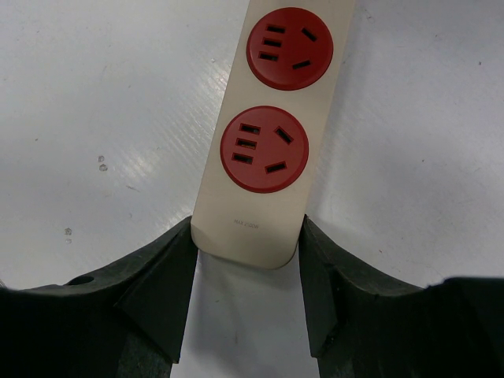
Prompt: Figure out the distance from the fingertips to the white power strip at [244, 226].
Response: The white power strip at [244, 226] is 21 mm away.

